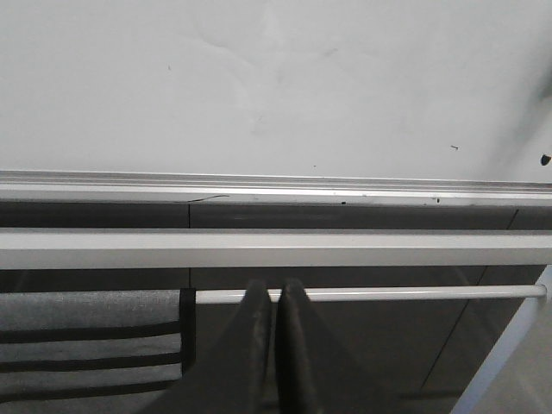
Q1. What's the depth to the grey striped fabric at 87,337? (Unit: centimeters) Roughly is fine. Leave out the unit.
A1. 32

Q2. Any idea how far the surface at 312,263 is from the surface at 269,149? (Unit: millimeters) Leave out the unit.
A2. 98

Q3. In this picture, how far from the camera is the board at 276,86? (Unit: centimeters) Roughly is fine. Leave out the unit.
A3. 23

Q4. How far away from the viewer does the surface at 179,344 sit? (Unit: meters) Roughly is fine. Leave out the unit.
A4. 0.34

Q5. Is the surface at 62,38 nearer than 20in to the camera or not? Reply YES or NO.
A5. YES

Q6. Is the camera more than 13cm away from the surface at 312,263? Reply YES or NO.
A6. YES

